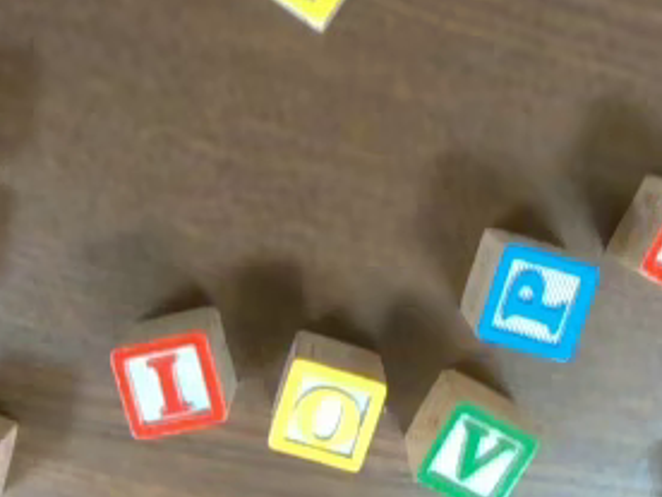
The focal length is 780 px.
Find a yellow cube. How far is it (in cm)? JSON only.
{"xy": [332, 394], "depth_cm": 23.9}
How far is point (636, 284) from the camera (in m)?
0.265
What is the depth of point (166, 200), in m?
0.258
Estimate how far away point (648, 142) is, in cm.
25.6
